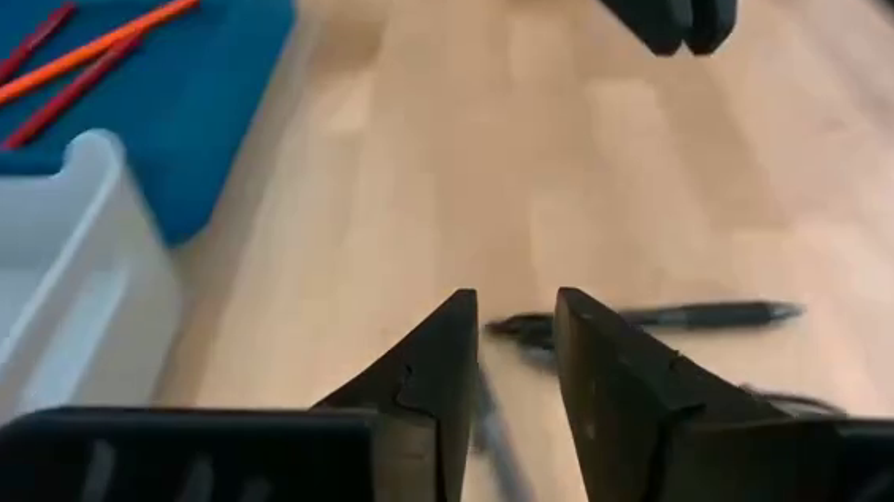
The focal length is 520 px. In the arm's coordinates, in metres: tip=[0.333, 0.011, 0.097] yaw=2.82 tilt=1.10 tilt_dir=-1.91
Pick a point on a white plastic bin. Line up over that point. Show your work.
White plastic bin: pixel (70, 290)
Spot straight below the gripper: (489, 471)
Error right in the image ≈ -0.120 m
Error up in the image ≈ 0.022 m
Image right, in the arm's axes = (cos(yaw), sin(yaw)) = (cos(2.82), sin(2.82)) = (-0.949, 0.316)
Image up, in the arm's axes = (-sin(yaw), cos(yaw)) = (-0.316, -0.949)
Move = error right * image right + error up * image up = -0.120 * (-0.949, 0.316) + 0.022 * (-0.316, -0.949) = (0.107, -0.059) m
New position = tip + move = (0.333, 0.011) + (0.107, -0.059) = (0.440, -0.048) m
Length of the move = sqrt(0.107^2 + (-0.059)^2) = 0.122 m
Lined up before the move (within 0.02 m)? 0.122 >= 0.02, so no
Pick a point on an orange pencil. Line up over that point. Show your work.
Orange pencil: pixel (186, 2)
Spot straight below the gripper: (489, 471)
Error right in the image ≈ -0.218 m
Error up in the image ≈ 0.317 m
Image right, in the arm's axes = (cos(yaw), sin(yaw)) = (cos(2.82), sin(2.82)) = (-0.949, 0.316)
Image up, in the arm's axes = (-sin(yaw), cos(yaw)) = (-0.316, -0.949)
Move = error right * image right + error up * image up = -0.218 * (-0.949, 0.316) + 0.317 * (-0.316, -0.949) = (0.107, -0.370) m
New position = tip + move = (0.333, 0.011) + (0.107, -0.370) = (0.440, -0.359) m
Length of the move = sqrt(0.107^2 + (-0.370)^2) = 0.385 m
Lined up before the move (within 0.02 m)? 0.385 >= 0.02, so no
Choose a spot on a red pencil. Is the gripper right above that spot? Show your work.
Red pencil: pixel (87, 79)
Spot straight below the gripper: (489, 471)
Error right in the image ≈ -0.246 m
Error up in the image ≈ 0.222 m
Image right, in the arm's axes = (cos(yaw), sin(yaw)) = (cos(2.82), sin(2.82)) = (-0.949, 0.316)
Image up, in the arm's axes = (-sin(yaw), cos(yaw)) = (-0.316, -0.949)
Move = error right * image right + error up * image up = -0.246 * (-0.949, 0.316) + 0.222 * (-0.316, -0.949) = (0.163, -0.288) m
New position = tip + move = (0.333, 0.011) + (0.163, -0.288) = (0.496, -0.277) m
Length of the move = sqrt(0.163^2 + (-0.288)^2) = 0.331 m
Lined up (within 0.02 m)? 0.331 >= 0.02, so no
